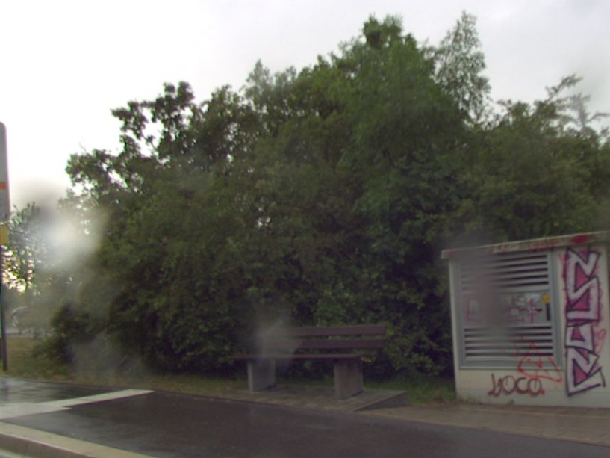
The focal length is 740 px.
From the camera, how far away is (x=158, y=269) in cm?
1217

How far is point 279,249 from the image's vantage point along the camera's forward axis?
10.4 meters

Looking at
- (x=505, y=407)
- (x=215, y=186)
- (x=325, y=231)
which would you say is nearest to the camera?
(x=505, y=407)

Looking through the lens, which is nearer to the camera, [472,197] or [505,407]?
[505,407]

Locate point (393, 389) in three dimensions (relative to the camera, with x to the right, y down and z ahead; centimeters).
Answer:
(101, 178, 834)

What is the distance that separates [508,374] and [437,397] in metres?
0.86

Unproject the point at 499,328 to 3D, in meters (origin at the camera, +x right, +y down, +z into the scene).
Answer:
(2.32, 1.15, 8.71)

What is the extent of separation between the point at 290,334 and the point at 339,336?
2.27ft

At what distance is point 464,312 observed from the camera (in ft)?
29.5

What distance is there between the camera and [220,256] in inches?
394

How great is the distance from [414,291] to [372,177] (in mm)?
3014

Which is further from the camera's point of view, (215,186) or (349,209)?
(349,209)

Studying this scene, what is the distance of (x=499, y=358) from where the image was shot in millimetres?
8703

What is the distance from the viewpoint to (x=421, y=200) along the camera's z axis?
11201 mm

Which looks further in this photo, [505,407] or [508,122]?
[508,122]

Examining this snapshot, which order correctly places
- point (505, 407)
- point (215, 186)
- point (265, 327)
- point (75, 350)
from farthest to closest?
point (75, 350) > point (215, 186) > point (265, 327) > point (505, 407)

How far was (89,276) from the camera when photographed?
11116 mm

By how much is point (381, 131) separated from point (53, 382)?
6.48 meters

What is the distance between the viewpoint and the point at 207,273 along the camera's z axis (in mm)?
10493

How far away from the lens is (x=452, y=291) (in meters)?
10.8

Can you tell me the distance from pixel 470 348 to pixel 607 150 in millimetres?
4292

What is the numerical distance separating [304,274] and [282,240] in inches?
30.1

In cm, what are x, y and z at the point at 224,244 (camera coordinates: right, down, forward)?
(-112, 22, 1052)
